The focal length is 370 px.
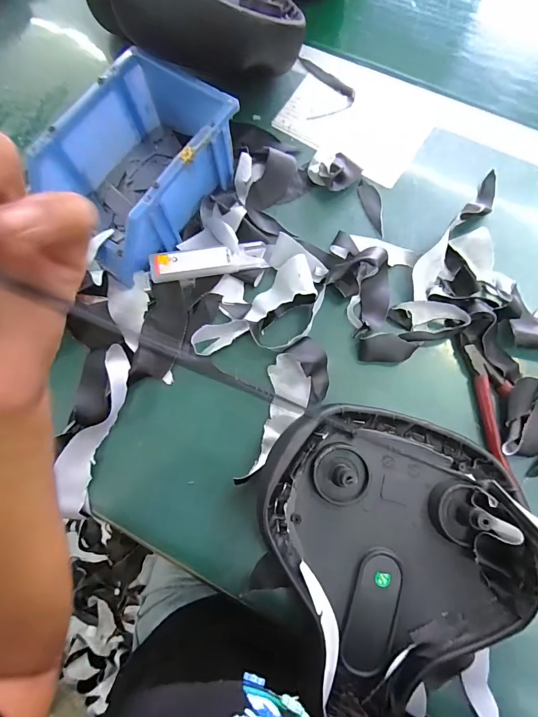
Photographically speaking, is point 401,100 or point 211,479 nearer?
point 211,479

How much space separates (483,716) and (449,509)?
15.1 cm

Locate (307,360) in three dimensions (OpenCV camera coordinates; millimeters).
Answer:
(33, 1, 314)

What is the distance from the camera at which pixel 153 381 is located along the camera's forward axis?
330 millimetres

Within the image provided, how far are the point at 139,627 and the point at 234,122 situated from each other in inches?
22.78

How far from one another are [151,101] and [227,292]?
21.9 cm

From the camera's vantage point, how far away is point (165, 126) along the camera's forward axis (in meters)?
0.400

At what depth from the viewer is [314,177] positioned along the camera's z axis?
372 millimetres

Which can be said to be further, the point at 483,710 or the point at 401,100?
the point at 401,100

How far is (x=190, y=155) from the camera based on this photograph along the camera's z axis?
0.303 meters

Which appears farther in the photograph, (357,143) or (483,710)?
(357,143)

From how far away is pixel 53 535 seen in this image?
204 mm

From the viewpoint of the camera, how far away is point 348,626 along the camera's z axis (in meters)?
0.242

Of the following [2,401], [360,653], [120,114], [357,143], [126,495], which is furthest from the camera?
[357,143]

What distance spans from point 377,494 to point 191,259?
0.253 meters

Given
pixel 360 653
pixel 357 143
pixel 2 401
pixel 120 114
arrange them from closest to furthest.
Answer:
pixel 2 401 → pixel 360 653 → pixel 120 114 → pixel 357 143

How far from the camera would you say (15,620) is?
20.3 cm

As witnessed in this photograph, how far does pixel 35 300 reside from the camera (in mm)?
139

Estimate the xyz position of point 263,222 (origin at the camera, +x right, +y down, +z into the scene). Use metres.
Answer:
(-0.005, -0.135, 0.362)

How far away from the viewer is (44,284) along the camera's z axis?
0.138m

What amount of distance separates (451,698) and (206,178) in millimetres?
473

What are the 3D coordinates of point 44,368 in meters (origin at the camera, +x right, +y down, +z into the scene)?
(-0.098, 0.004, 0.160)

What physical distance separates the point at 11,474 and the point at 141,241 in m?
0.210
